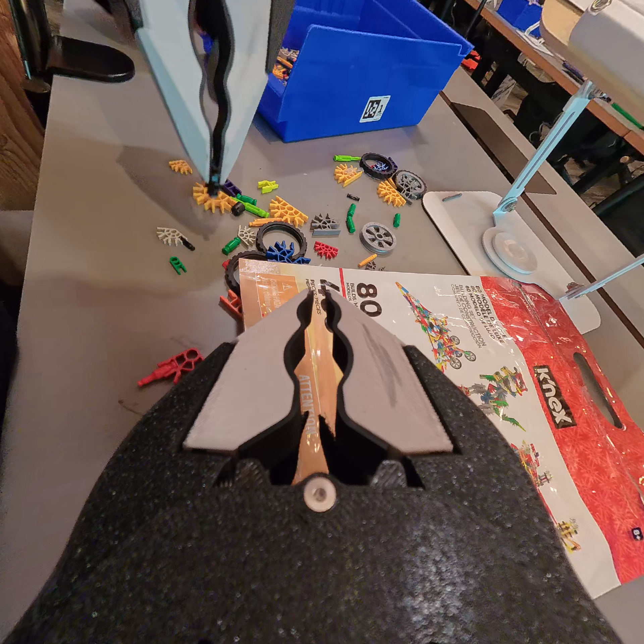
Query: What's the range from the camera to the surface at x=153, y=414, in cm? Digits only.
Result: 7.1
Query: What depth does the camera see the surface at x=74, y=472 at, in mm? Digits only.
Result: 134
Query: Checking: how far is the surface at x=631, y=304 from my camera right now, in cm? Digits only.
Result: 37.5
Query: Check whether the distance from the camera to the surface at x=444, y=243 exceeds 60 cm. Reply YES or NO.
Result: NO
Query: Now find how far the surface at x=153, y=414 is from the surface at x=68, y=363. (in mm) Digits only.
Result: 131
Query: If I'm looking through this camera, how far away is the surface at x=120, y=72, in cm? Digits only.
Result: 27.5
